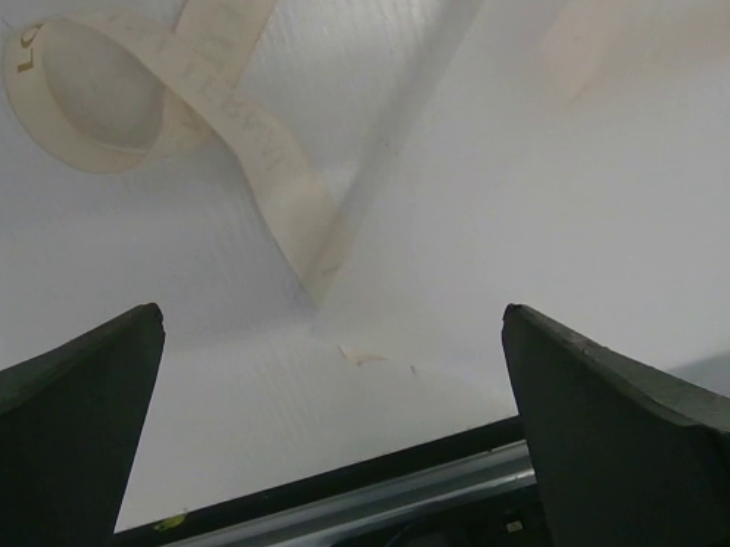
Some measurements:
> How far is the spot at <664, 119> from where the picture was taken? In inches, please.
8.7 inches
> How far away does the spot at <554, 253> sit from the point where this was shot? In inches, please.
9.6 inches
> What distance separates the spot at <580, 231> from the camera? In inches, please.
9.4 inches
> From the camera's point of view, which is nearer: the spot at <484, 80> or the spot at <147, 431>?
the spot at <484, 80>
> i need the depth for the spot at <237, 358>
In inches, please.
9.6 inches
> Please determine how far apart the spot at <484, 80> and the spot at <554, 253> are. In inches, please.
3.2 inches
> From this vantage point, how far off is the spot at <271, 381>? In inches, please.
10.0 inches
